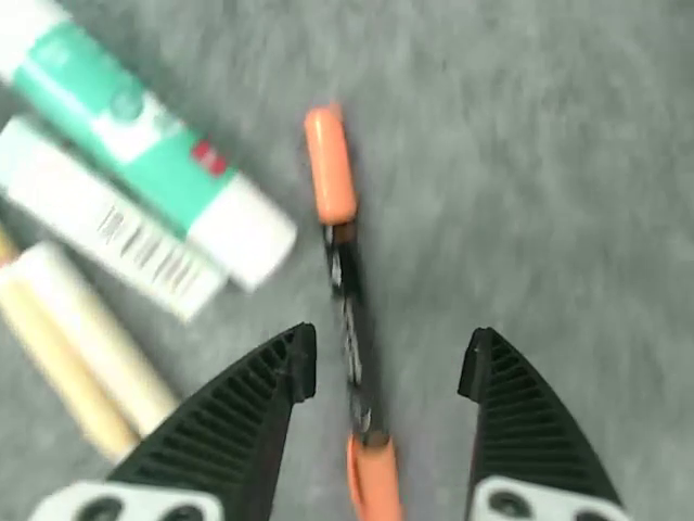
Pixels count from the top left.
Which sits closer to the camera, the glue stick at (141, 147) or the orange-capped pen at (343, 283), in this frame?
The glue stick, it seems.
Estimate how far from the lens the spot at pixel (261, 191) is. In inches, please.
5.3 in from the camera.
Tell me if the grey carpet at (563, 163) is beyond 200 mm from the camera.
No.
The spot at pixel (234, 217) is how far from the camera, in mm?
The camera is 122 mm from the spot at pixel (234, 217).
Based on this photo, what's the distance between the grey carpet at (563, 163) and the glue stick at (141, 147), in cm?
11.0 cm
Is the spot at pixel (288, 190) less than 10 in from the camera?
Yes.
